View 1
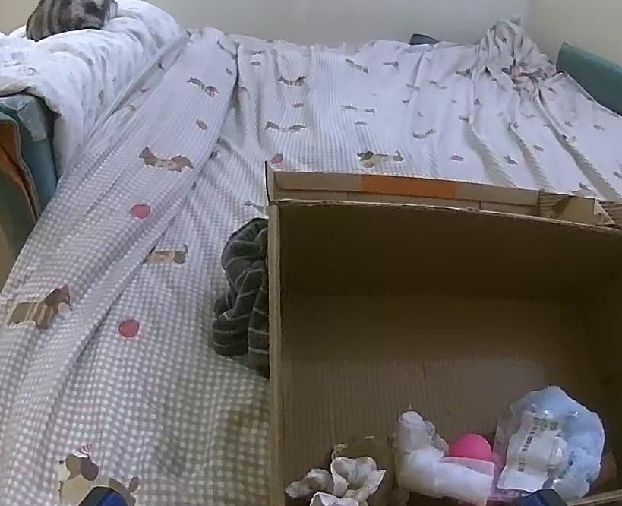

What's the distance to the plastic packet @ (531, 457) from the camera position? I'd say 0.244 m.
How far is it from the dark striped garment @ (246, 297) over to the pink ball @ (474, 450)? Roughly 0.208 m in a straight line.
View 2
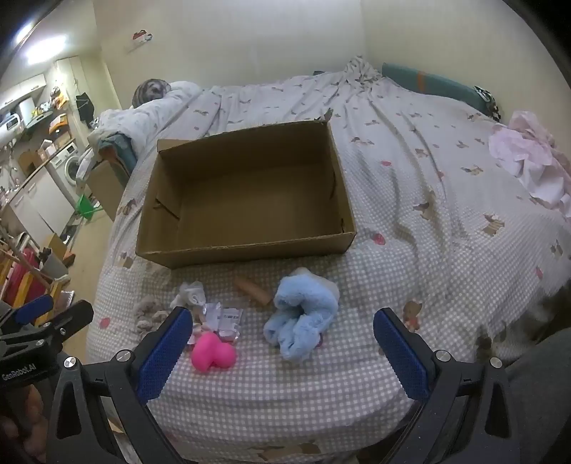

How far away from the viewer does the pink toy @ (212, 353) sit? The camera is 0.211 m from the pink toy @ (212, 353).
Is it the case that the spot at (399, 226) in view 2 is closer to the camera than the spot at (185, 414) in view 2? No
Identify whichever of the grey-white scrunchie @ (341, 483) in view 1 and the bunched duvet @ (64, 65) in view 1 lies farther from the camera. The bunched duvet lies farther out.
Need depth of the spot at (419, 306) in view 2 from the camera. Looks like 0.226 m.
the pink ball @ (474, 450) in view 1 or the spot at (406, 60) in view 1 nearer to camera The pink ball @ (474, 450) in view 1 is closer to the camera.
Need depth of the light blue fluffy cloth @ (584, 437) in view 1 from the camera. The light blue fluffy cloth @ (584, 437) in view 1 sits about 0.250 m away.
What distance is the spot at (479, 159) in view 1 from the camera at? About 0.772 m from the camera.
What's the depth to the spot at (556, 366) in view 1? 0.339 m.
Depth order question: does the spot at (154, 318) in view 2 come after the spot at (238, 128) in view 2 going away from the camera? No
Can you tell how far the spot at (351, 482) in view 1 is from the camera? Roughly 0.245 m from the viewpoint.
